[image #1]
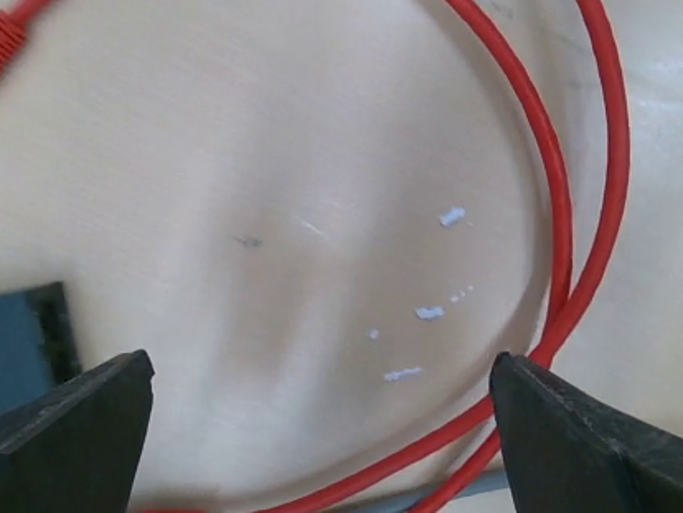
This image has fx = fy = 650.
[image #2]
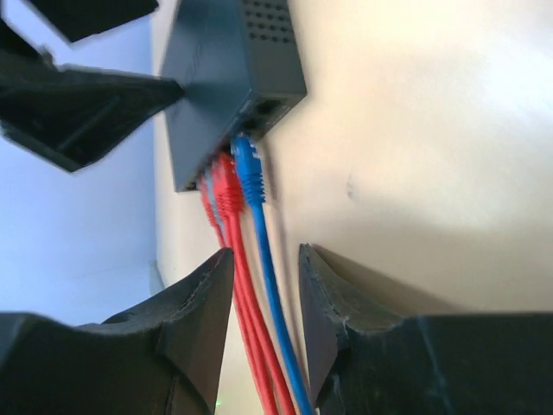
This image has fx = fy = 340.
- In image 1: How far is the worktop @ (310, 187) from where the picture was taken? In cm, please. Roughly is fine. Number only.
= 21
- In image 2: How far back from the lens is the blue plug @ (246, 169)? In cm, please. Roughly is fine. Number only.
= 16
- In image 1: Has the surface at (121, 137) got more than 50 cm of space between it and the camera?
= No
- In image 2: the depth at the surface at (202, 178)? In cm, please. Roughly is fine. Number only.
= 22
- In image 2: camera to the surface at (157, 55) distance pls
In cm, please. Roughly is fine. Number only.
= 43
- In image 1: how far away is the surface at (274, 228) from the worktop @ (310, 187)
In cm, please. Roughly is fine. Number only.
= 2
